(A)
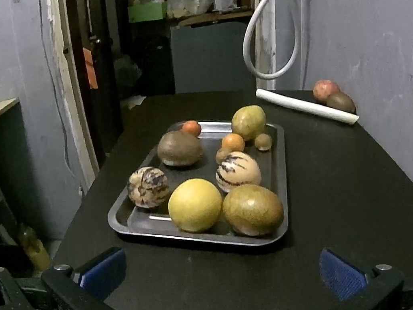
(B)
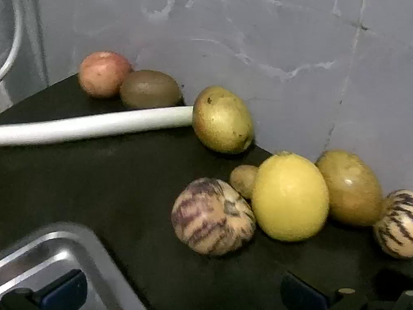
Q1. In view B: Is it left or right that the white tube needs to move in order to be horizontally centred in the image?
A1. Right

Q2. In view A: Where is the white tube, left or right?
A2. Right

